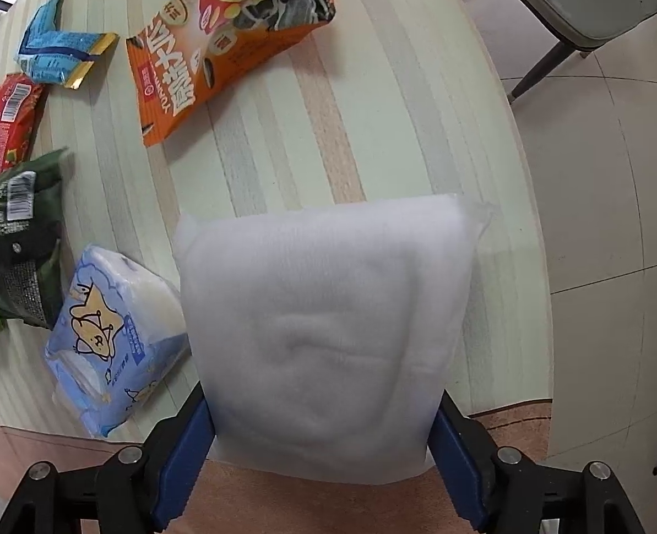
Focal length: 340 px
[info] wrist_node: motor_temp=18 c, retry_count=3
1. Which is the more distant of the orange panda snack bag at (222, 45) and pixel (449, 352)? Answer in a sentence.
Checking the orange panda snack bag at (222, 45) against pixel (449, 352), the farther from the camera turns out to be the orange panda snack bag at (222, 45).
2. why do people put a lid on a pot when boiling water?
it traps the heat so the water boils faster.
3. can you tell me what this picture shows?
it shows a robot gripper's dark jaws on either side of a soft white package on a table, with several colorful packets nearby.
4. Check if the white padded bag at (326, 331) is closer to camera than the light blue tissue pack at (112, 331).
Yes.
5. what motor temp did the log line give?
18 c
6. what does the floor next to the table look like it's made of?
it looks like pale grey tile.
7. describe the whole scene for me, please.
a striped, light-colored table with a rounded edge holds a puffy white package and a handful of colorful packets off to the left. black and blue gripper jaws reach in from the bottom, and a bit of a grey chair shows on the tiled floor at the top right.
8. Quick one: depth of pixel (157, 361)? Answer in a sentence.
The z-distance from the camera to pixel (157, 361) is 14.0 cm.
